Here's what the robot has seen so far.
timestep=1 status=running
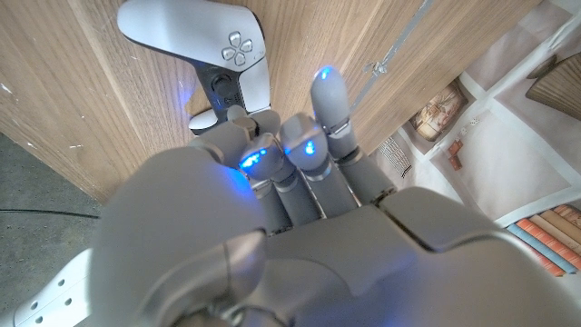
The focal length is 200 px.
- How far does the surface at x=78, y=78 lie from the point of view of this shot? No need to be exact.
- It's about 19 cm away.
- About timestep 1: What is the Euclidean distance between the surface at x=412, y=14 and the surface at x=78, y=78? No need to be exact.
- approx 38 cm
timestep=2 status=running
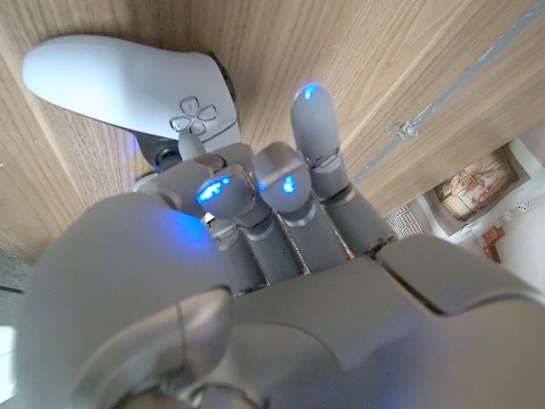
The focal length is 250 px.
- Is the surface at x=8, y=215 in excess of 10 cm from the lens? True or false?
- True
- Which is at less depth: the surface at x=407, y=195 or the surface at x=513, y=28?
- I'd say the surface at x=513, y=28.
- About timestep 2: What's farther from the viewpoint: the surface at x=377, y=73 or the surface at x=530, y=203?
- It's the surface at x=530, y=203.
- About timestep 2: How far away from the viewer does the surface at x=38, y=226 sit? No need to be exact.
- Around 28 cm.
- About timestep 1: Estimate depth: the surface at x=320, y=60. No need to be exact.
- Estimated at 27 cm.
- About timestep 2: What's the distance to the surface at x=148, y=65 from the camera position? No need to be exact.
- It's roughly 13 cm from the lens.
